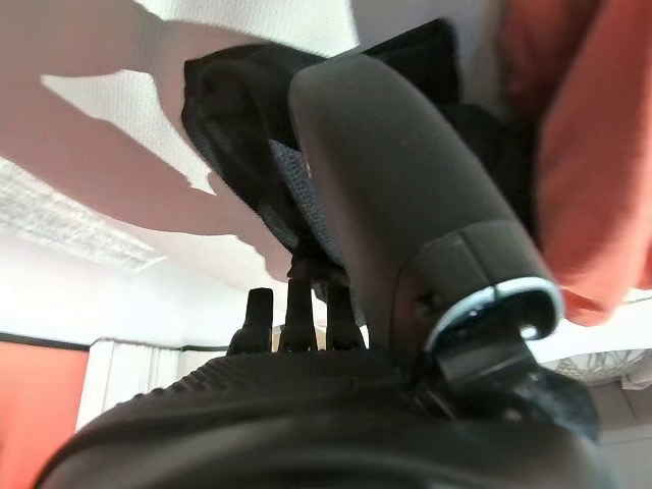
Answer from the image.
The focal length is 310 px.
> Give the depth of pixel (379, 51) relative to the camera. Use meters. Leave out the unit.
0.161
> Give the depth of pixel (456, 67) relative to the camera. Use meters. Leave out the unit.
0.163
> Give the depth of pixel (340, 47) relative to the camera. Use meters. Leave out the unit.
0.166
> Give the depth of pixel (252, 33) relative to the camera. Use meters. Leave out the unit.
0.162
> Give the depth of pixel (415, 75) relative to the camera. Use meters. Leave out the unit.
0.162
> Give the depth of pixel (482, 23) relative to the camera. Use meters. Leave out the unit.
0.157
